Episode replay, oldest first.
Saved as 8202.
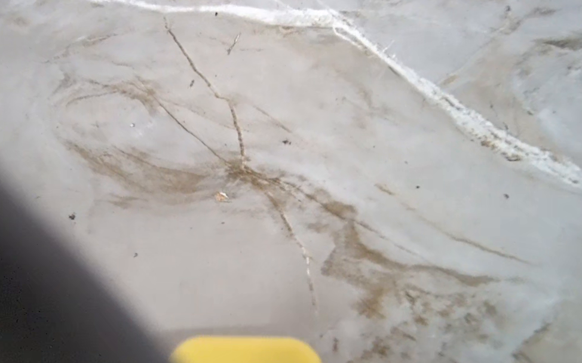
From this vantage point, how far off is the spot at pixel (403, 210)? Depth: 167 mm.
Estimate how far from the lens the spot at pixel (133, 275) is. Maybe 149 mm.
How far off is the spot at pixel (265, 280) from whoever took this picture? Looks like 149 mm.
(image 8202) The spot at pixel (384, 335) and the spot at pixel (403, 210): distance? Somewhere around 49 mm.
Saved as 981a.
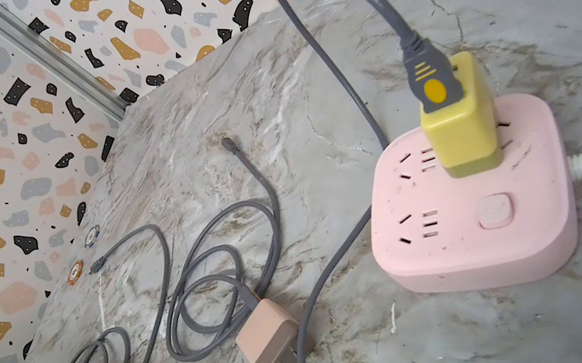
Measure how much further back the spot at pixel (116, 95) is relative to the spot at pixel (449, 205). Around 615 mm deeper.
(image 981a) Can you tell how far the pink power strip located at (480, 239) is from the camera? Roughly 212 mm from the viewpoint.
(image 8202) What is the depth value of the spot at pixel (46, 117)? It's 193 mm away.
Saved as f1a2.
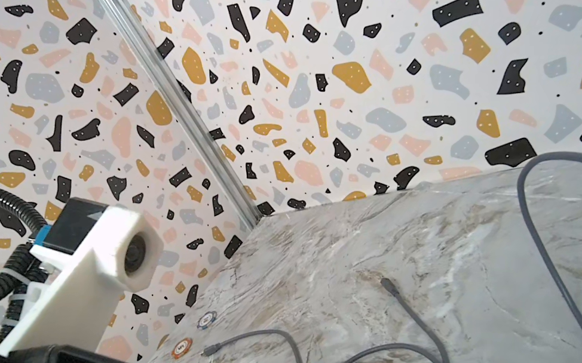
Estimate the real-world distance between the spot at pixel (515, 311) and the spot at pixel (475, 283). That's roughly 56 mm.
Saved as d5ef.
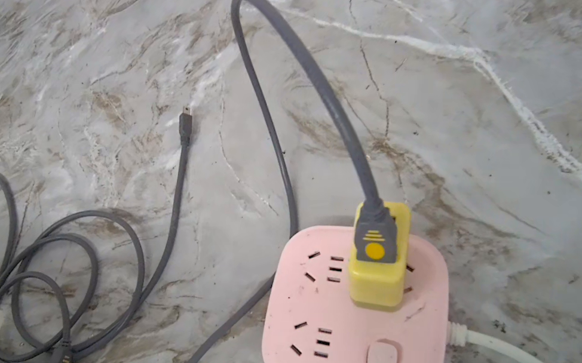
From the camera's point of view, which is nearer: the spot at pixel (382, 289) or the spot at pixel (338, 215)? Pretty sure it's the spot at pixel (382, 289).
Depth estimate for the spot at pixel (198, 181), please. It's about 335 mm away.
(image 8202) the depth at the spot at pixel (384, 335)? Roughly 139 mm.
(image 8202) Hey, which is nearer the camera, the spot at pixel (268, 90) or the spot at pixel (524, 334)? The nearer one is the spot at pixel (524, 334).
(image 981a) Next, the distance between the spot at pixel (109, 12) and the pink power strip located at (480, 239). My estimate is 677 mm.
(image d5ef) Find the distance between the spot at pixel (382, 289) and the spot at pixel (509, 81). Around 205 mm, point to point.
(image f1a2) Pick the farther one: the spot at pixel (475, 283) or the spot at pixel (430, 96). The more distant is the spot at pixel (430, 96).
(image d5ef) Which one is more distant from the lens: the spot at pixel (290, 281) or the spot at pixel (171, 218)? I'd go with the spot at pixel (171, 218).
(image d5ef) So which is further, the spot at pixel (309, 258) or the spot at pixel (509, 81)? The farther one is the spot at pixel (509, 81).
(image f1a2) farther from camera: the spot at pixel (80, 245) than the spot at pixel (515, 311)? no
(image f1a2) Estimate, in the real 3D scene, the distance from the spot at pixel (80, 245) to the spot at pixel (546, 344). Approximately 361 mm.
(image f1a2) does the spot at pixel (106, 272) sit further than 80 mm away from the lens yes
